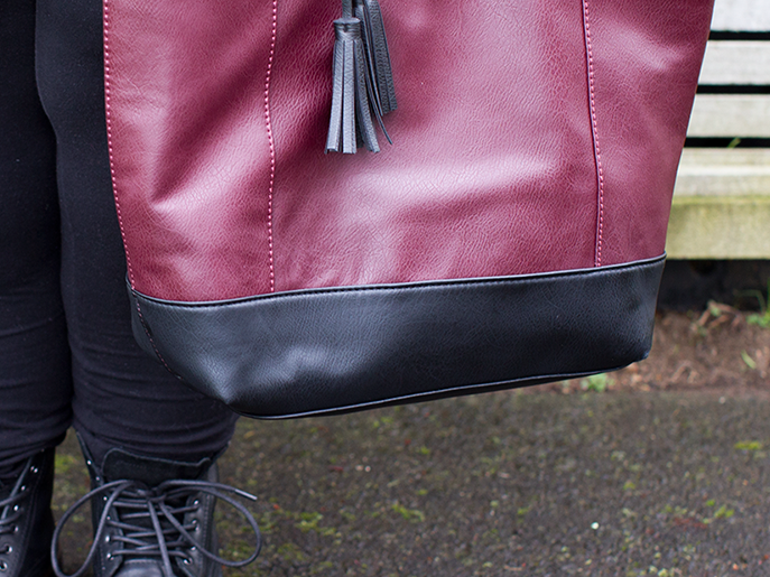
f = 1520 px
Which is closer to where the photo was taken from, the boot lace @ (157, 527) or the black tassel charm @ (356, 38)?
the black tassel charm

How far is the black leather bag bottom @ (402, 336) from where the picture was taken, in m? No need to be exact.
0.94 m

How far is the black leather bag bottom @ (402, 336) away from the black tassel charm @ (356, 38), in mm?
187 mm

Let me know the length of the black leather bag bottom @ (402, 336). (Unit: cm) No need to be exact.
31 cm

